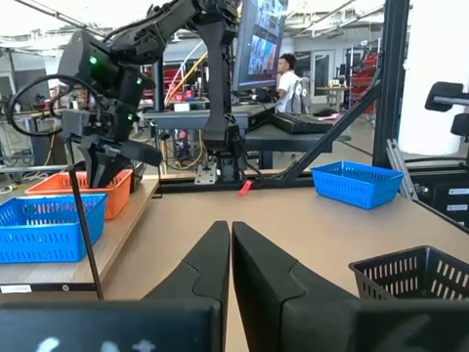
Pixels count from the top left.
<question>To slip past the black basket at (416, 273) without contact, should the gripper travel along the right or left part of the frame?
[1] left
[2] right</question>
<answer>[1]</answer>
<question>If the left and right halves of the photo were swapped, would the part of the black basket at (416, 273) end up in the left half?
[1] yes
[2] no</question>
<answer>[1]</answer>
